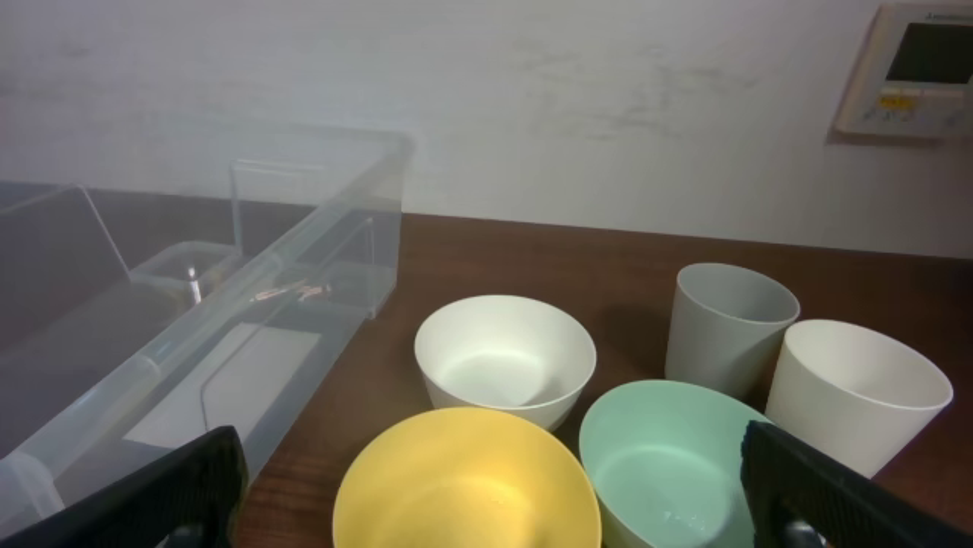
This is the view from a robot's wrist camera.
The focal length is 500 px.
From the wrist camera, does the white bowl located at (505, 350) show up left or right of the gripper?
Right.
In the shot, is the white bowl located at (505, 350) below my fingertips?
No.
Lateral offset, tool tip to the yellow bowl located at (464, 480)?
Left by 0.4 inches.
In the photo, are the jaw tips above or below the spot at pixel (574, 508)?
Above.
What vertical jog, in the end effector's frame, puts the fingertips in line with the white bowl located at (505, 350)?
Down by 5.6 inches.
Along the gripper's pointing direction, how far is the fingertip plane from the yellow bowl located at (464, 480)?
5.2 inches.
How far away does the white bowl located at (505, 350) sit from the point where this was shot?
15.0 inches.
